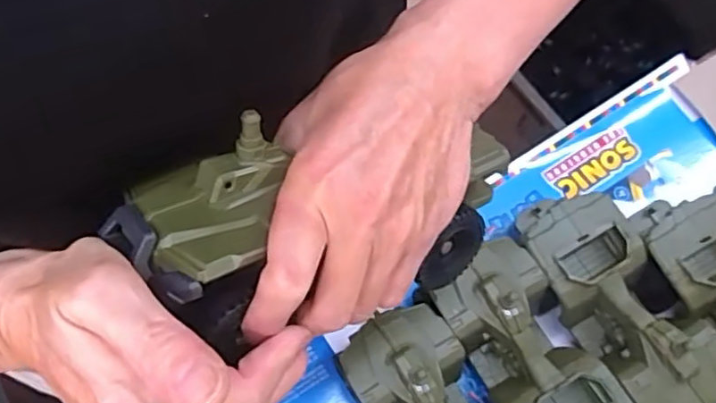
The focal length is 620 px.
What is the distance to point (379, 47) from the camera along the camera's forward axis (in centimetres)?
25.3

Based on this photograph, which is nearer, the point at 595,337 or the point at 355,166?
the point at 355,166

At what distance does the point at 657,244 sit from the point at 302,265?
1.151 ft

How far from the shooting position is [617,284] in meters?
0.455

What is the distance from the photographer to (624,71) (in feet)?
3.950

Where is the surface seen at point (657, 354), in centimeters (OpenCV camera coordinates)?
(20.5, 10.5, 42.4)

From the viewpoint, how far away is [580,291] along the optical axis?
1.492ft

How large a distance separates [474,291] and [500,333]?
3.6 cm

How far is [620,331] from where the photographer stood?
0.460 meters

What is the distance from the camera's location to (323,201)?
0.734 ft

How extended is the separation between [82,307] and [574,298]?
14.10 inches

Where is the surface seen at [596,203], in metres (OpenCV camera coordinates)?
(0.178, 0.003, 0.470)

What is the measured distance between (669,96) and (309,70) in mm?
451

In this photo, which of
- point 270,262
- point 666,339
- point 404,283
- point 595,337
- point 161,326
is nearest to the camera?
point 161,326

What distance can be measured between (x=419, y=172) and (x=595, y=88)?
1.075 m

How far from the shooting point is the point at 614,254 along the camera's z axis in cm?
48.0

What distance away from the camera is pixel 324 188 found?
22.5 cm

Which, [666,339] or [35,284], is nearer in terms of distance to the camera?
[35,284]

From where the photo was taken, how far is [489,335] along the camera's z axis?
452 millimetres

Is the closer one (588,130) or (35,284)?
(35,284)

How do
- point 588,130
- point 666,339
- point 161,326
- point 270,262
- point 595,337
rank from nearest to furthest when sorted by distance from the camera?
point 161,326 → point 270,262 → point 666,339 → point 595,337 → point 588,130

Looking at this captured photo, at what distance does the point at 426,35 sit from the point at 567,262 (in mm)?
288

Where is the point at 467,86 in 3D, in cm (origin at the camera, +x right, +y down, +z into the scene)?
(4.4, -4.5, 25.4)
